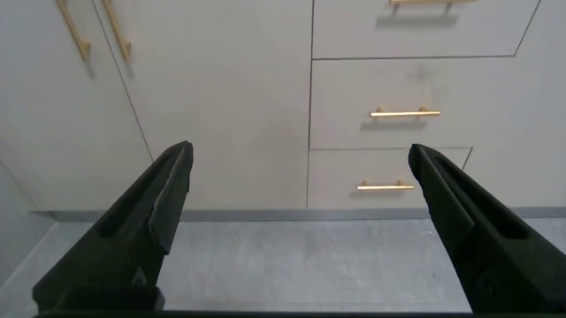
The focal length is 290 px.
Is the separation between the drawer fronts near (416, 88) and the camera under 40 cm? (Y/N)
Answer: N
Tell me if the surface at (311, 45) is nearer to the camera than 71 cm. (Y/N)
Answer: Y
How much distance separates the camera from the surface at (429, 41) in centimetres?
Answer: 51.4 cm
